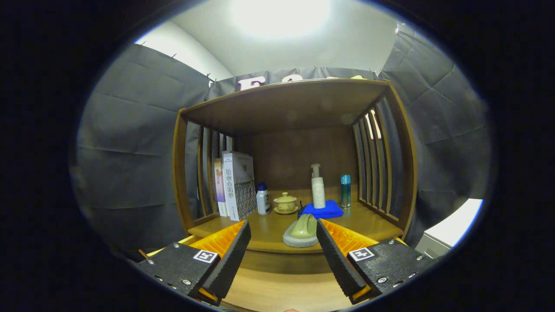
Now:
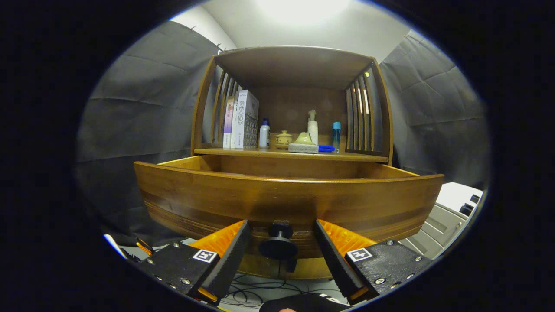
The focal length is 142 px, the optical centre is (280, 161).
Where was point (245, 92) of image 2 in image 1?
[230, 156]
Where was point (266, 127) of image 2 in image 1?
[263, 193]
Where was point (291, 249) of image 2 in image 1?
moved
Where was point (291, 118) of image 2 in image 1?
[292, 171]
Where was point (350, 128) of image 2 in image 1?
[361, 174]
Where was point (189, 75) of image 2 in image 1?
hidden
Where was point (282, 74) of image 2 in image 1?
[272, 121]
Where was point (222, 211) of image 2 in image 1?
out of view
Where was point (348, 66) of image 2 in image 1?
[356, 99]
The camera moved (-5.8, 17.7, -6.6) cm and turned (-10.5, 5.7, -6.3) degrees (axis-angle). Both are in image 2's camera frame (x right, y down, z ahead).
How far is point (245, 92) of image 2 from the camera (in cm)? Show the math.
Same point in image 1: (230, 156)
Lens distortion: too large to triangulate
Depth by eye ~ 44.7 cm
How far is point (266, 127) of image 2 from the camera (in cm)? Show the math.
Same point in image 1: (263, 193)
Lens distortion: too large to triangulate
Depth by eye ~ 53.5 cm
